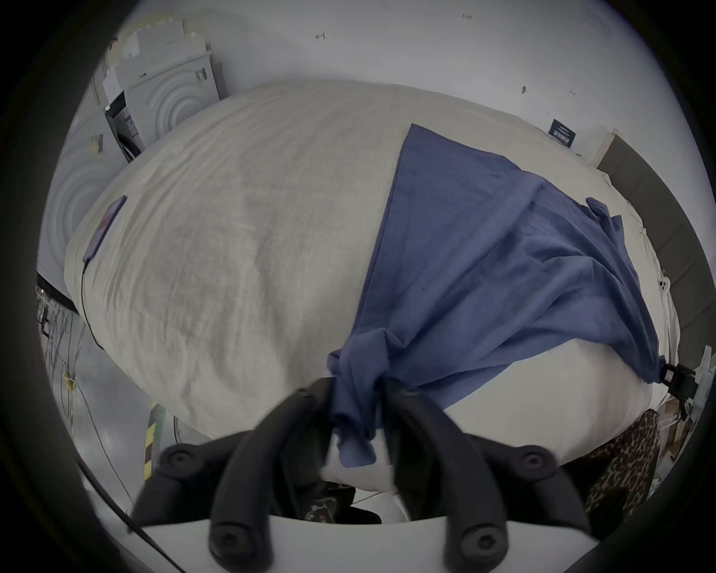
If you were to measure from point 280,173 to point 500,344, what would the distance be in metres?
0.29

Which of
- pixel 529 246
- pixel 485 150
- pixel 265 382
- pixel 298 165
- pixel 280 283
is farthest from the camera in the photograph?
pixel 485 150

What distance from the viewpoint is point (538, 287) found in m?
0.16

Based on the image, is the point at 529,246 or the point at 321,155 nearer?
the point at 529,246

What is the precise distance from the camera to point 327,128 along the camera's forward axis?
28.7cm

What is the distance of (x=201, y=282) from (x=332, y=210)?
5.52 inches

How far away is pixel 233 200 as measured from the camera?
8.03 inches

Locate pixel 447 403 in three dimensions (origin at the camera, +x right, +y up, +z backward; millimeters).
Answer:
(62, -82, -126)

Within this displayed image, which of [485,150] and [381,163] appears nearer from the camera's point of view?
[381,163]

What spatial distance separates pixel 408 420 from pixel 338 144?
0.32 meters

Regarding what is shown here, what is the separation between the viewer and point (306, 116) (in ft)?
1.05

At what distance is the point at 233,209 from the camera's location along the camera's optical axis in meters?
0.20

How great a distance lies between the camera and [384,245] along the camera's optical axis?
0.18 metres

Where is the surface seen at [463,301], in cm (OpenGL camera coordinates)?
(8.3, -1.1, -15.3)

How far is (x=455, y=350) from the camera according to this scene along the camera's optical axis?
13.5cm

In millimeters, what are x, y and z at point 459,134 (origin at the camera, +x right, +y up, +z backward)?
(198, 297, -311)

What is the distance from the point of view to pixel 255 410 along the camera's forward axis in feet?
0.38

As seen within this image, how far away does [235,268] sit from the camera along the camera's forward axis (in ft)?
0.53

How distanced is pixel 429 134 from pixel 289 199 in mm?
270

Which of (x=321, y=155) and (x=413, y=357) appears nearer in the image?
(x=413, y=357)

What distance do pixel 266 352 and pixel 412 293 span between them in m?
0.11

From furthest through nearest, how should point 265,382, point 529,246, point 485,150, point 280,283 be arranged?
point 485,150 > point 529,246 > point 280,283 > point 265,382

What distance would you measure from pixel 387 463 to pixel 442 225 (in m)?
0.21
